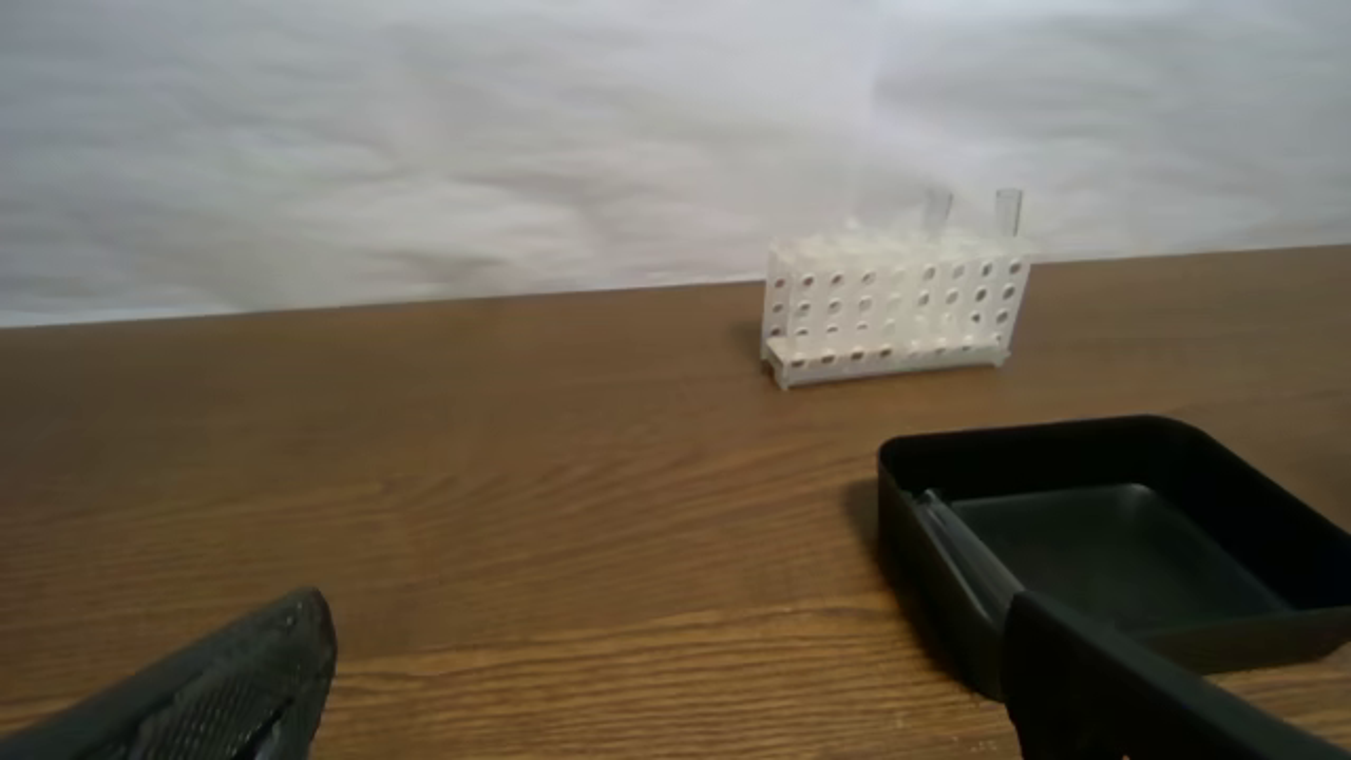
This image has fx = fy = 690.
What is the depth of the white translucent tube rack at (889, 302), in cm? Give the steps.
Real size ≈ 18.2 cm
Edge pixels: (765, 301), (1027, 272)
Size in the image = √((1027 − 765)² + (301 − 272)²) = 264 px
Depth = focal length × real size / size in the image = 690 × 18.2 / 264 = 47.6 cm
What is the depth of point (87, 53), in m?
0.49
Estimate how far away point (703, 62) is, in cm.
54.8
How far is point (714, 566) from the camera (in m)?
0.34
